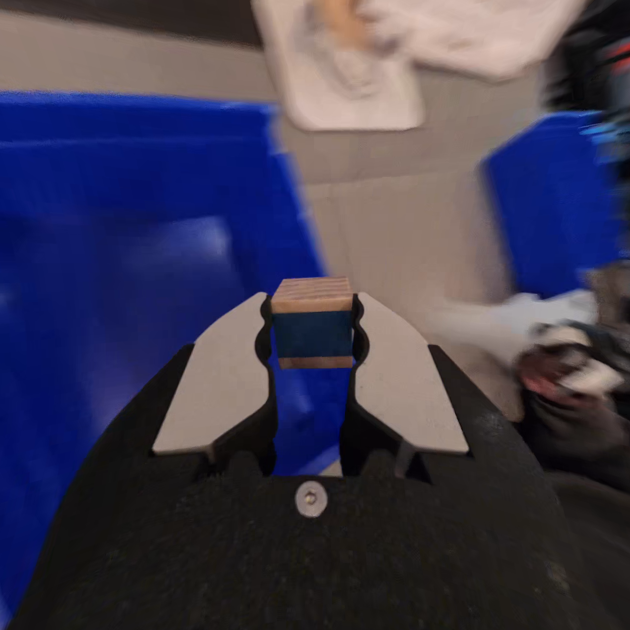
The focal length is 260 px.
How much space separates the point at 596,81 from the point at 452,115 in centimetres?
200.5

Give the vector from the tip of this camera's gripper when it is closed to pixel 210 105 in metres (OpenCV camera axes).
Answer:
(-0.065, -0.123, 0.024)

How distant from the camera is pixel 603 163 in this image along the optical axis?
1.639 ft

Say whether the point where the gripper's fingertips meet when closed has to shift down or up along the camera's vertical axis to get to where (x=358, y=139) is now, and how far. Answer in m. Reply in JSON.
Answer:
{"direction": "up", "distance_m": 0.228}

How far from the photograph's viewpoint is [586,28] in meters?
1.423

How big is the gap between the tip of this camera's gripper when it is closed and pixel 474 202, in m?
0.478

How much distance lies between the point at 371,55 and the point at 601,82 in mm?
2219

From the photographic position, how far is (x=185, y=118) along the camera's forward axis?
0.546 feet

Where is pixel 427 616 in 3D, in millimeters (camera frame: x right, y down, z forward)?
(16, 42, 37)

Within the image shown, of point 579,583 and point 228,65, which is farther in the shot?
point 228,65

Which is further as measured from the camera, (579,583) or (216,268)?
(216,268)

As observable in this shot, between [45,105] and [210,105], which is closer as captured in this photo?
[45,105]

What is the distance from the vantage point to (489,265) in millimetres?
481

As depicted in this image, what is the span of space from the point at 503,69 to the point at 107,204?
1.361 ft

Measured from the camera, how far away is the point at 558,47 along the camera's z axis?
5.046 ft

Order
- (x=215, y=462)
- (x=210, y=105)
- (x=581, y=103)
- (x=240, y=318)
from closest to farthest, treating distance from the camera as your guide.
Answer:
(x=215, y=462) → (x=240, y=318) → (x=210, y=105) → (x=581, y=103)

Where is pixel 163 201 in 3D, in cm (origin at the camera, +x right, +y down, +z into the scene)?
(-13.5, -10.1, 23.6)

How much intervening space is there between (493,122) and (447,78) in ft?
0.464

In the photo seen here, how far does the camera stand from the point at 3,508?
0.140 meters

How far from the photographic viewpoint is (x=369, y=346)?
0.301 feet

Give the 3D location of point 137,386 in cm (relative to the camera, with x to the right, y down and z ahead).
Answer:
(-14.8, 6.0, 22.2)

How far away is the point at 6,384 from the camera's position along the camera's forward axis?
183mm

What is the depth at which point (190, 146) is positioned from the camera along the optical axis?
18.8 centimetres

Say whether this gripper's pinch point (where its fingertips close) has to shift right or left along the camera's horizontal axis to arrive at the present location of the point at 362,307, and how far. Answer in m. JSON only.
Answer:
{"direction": "right", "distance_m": 0.021}

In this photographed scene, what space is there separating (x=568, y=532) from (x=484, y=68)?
38.6 cm

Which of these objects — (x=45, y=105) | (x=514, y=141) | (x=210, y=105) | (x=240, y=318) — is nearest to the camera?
(x=240, y=318)

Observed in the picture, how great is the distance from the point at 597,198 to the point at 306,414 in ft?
2.284
